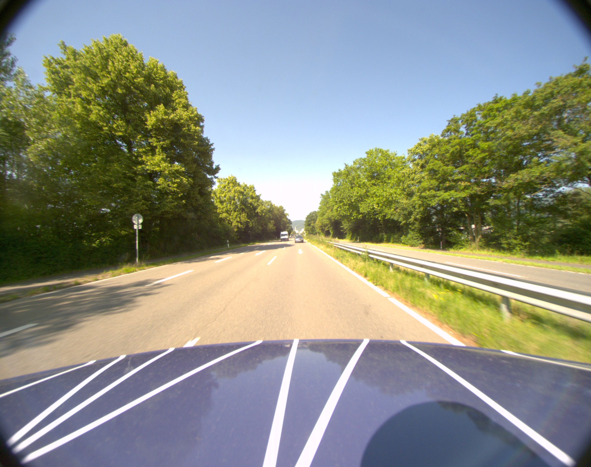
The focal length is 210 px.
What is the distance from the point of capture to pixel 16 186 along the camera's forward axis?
1077 cm

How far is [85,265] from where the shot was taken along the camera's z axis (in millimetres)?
12662

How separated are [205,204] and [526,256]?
26838mm

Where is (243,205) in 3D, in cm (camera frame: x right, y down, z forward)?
(-1098, -630, 4271)

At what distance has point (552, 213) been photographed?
14.1m

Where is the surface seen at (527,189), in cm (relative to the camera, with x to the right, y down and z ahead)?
(1546, -307, 1387)

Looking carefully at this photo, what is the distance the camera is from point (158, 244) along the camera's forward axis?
21.4m

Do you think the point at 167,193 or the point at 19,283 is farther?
the point at 167,193

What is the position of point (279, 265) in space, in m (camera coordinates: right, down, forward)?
(-0.94, 1.60, 11.38)

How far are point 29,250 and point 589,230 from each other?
3768 centimetres

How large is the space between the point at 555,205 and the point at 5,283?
101ft

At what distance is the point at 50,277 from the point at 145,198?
6.49 metres

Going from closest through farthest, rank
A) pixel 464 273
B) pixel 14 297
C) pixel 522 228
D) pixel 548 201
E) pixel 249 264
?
pixel 14 297 → pixel 464 273 → pixel 249 264 → pixel 548 201 → pixel 522 228

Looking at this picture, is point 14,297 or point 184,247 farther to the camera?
point 184,247

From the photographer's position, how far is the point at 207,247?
29230mm

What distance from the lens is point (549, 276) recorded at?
9143mm

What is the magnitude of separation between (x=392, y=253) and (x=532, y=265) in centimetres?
840

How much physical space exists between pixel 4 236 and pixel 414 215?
34810 mm

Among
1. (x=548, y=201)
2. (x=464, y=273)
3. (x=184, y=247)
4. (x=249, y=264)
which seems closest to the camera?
(x=464, y=273)

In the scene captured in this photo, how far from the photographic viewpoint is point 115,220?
14.4m

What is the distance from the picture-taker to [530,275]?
9.06 meters

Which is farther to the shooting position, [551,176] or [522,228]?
[522,228]

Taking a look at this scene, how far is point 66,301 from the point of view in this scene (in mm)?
6181
